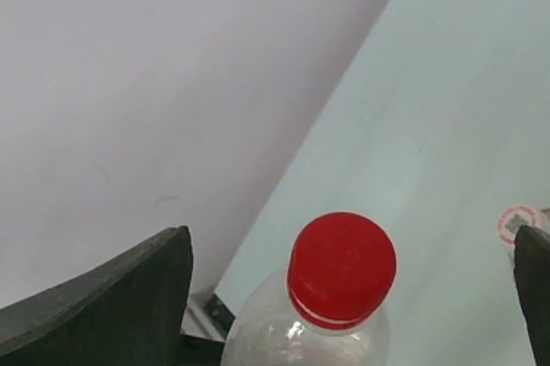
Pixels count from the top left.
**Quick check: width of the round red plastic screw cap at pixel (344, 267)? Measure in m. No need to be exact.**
0.03 meters

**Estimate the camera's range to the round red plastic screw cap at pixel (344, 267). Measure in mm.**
161 millimeters

